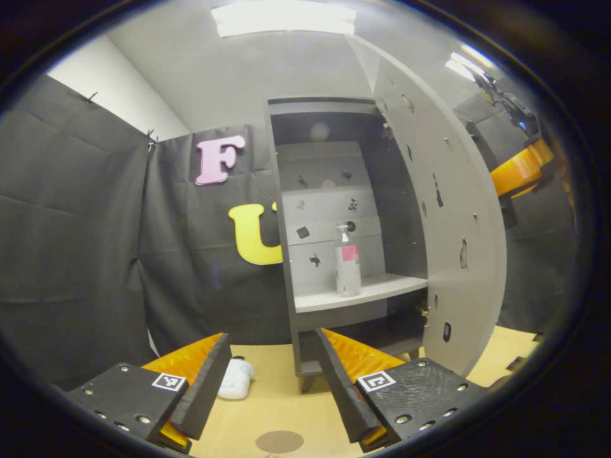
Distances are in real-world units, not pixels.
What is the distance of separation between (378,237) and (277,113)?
625 mm

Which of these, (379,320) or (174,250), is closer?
(379,320)

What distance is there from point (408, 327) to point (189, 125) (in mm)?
3413

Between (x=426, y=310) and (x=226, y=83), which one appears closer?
(x=426, y=310)

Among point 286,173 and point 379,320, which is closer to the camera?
point 379,320

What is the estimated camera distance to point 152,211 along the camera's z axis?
0.862 metres

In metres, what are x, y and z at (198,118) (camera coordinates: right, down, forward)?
(-1.442, -1.819, 2.200)

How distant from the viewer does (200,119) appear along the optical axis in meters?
2.237

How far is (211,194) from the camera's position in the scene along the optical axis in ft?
3.139

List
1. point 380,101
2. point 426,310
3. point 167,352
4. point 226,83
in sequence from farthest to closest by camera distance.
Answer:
point 226,83
point 167,352
point 380,101
point 426,310

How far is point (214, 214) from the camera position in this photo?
0.935 meters

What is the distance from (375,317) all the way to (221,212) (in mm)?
877

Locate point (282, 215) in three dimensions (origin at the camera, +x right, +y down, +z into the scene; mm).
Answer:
(-50, -34, 440)

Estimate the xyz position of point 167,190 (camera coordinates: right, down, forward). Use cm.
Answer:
(-75.0, -25.0, 91.7)

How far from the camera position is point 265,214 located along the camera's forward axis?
0.958 metres

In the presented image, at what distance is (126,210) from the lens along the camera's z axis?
75.0cm

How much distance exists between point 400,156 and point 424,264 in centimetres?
35.3

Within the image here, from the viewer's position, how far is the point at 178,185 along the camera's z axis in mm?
936

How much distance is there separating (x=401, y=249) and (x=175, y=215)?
3.412 feet

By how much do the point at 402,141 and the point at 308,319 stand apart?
699 mm

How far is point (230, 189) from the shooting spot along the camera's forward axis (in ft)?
3.210

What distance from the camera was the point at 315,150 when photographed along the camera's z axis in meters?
0.830

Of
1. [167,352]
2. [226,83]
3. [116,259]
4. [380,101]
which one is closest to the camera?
[380,101]
